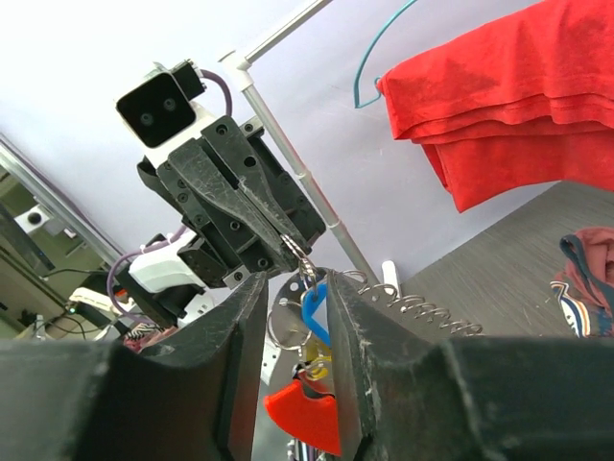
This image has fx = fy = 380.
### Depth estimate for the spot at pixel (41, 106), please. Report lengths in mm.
roughly 698 mm

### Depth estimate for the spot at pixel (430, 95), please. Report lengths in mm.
roughly 556 mm

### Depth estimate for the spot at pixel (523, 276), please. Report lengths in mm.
roughly 643 mm

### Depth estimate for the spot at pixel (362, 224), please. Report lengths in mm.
roughly 843 mm

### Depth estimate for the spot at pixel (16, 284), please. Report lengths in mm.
roughly 3959 mm

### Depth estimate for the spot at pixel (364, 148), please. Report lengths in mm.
roughly 778 mm

